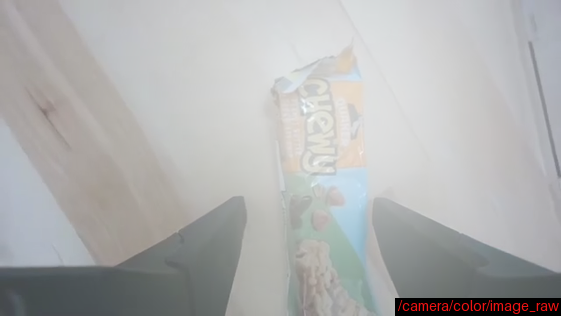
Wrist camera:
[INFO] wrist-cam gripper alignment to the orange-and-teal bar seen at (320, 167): 0.3 centimetres right and 1.9 centimetres up
